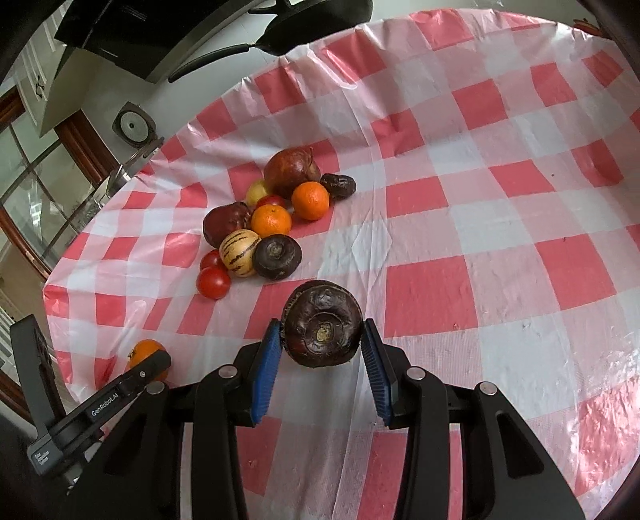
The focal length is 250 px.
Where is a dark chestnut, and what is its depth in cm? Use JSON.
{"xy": [321, 329], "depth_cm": 11.2}
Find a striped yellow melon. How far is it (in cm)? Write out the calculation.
Location: (236, 250)
Edges: (234, 274), (241, 229)
Size in pixels = √((241 - 234)² + (274 - 229)²) = 46 px
True size ≈ 4.2 cm
Depth = focal length · true size / size in pixels = 250 · 4.2 / 46 = 22.8 cm
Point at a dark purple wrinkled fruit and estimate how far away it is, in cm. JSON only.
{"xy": [227, 219], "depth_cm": 25.3}
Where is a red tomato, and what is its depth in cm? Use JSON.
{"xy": [212, 282], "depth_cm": 22.4}
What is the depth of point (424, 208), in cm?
19.5
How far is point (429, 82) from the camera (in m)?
0.193
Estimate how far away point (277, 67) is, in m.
0.210
